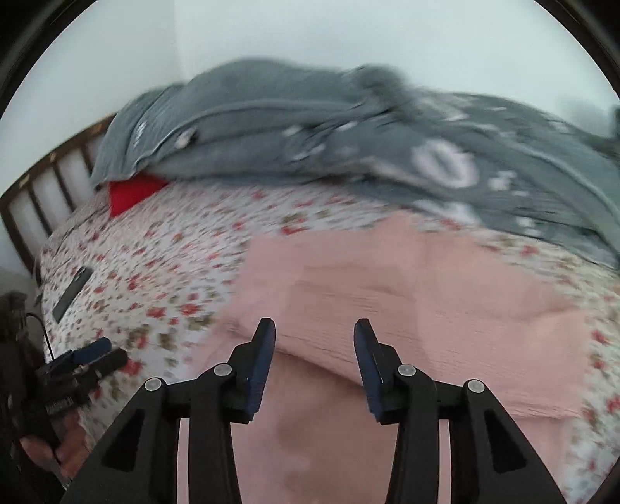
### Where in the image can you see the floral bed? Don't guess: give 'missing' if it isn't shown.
x=163, y=264

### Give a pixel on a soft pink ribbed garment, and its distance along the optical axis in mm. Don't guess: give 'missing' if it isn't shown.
x=419, y=310, 211 mm

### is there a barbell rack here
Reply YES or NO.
NO

